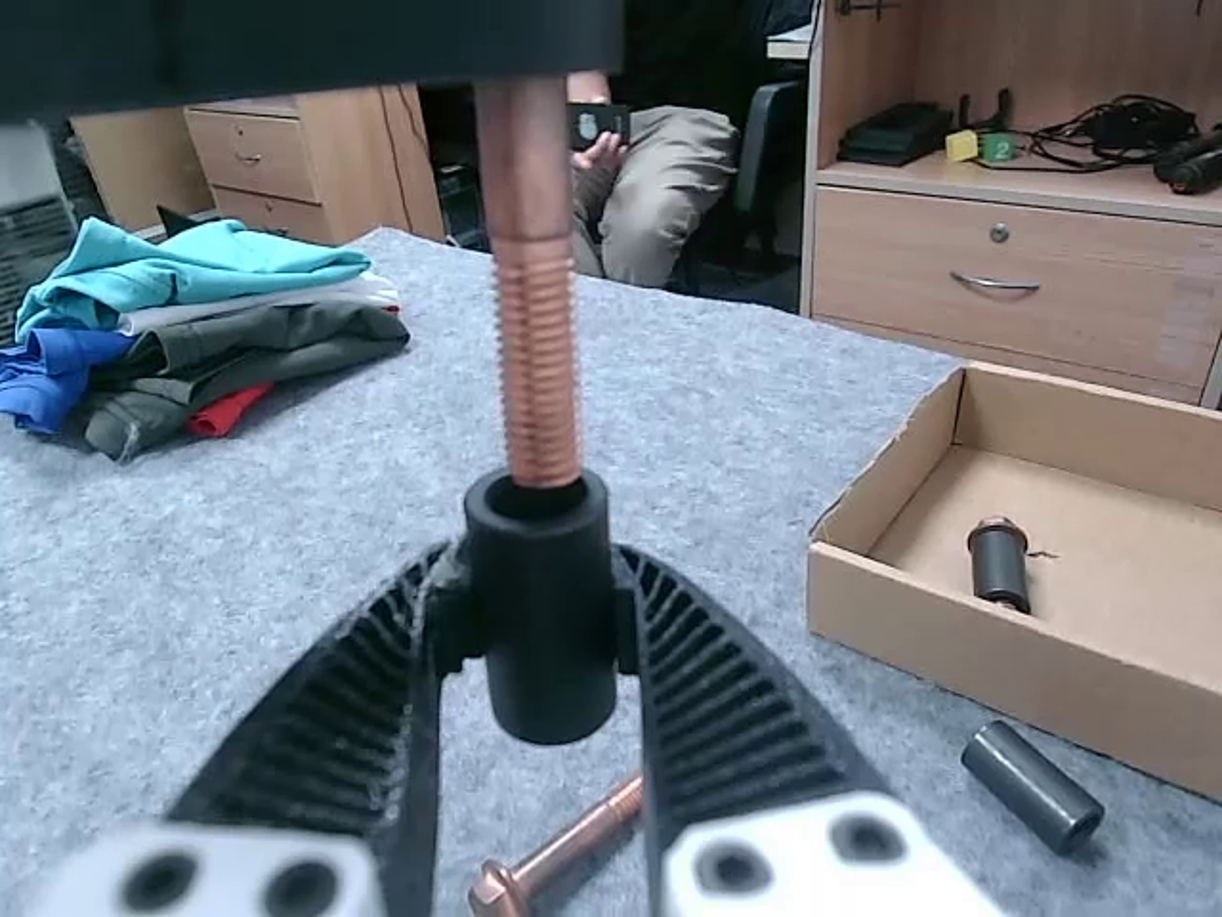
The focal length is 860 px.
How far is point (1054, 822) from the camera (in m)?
0.232
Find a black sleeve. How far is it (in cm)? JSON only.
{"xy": [545, 660], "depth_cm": 12.0}
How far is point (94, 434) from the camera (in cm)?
47.9
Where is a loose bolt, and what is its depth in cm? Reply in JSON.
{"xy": [558, 856], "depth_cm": 24.1}
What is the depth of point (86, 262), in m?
0.483
